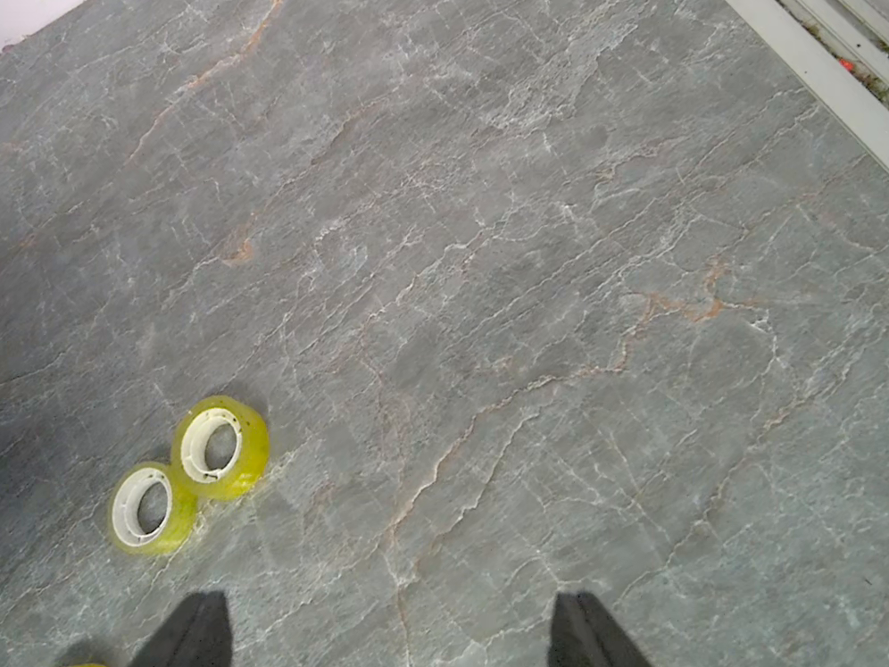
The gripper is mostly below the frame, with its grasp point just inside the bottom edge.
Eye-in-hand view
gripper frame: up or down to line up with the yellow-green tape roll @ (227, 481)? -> down
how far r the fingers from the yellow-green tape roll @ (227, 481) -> 22.4 cm
